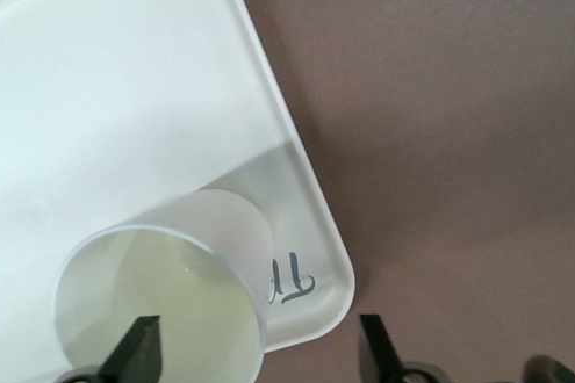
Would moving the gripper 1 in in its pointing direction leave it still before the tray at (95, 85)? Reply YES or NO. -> YES.
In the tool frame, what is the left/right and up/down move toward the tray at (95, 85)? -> Left: 3.3 in, up: 3.7 in.
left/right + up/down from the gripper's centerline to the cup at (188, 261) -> Left: 1.6 in, up: 0.2 in.
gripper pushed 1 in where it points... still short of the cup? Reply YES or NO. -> YES.
